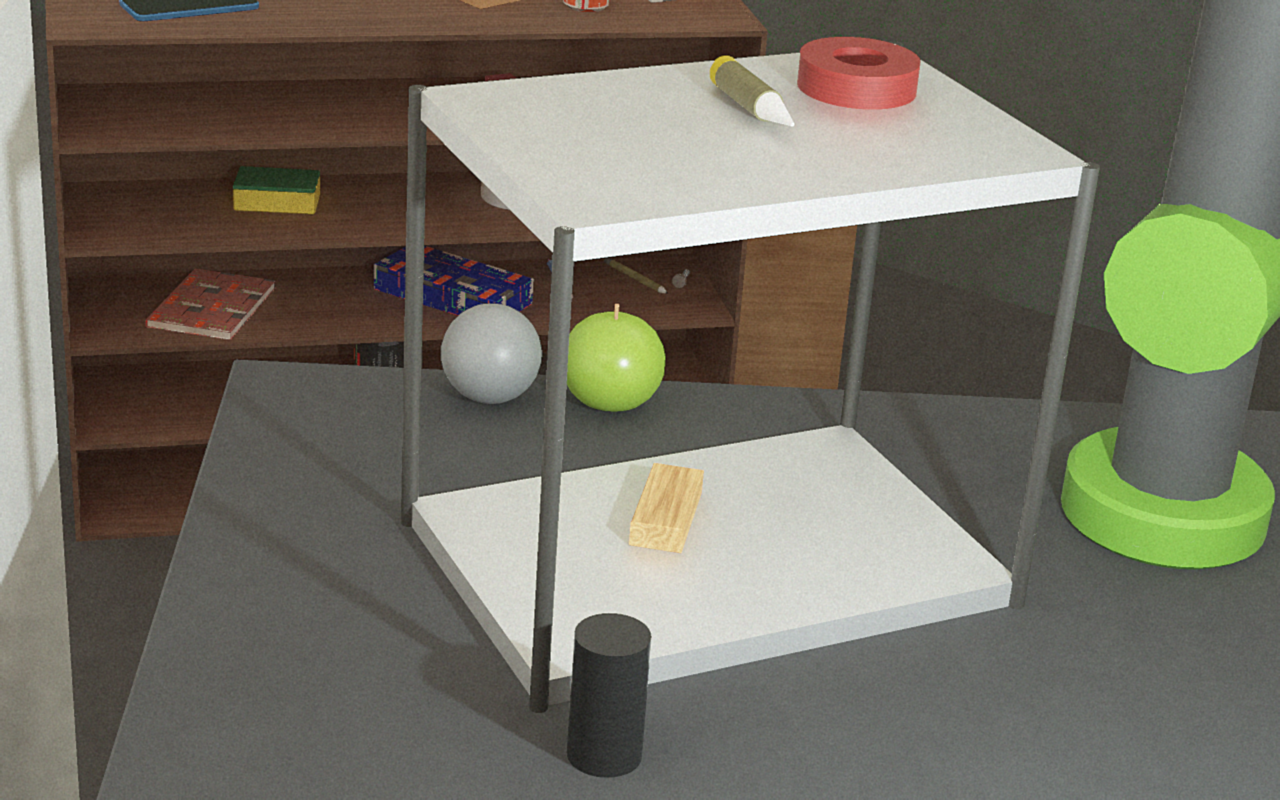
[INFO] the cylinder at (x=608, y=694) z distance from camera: 112 cm
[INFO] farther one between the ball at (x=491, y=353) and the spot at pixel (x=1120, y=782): The ball at (x=491, y=353)
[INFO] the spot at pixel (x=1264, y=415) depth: 156 cm
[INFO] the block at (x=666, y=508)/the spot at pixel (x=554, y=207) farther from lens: The block at (x=666, y=508)
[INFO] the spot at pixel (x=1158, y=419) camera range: 136 cm
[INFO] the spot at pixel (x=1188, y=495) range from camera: 137 cm
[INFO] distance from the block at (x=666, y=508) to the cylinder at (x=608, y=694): 22 cm
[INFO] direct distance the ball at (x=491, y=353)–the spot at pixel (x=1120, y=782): 51 cm
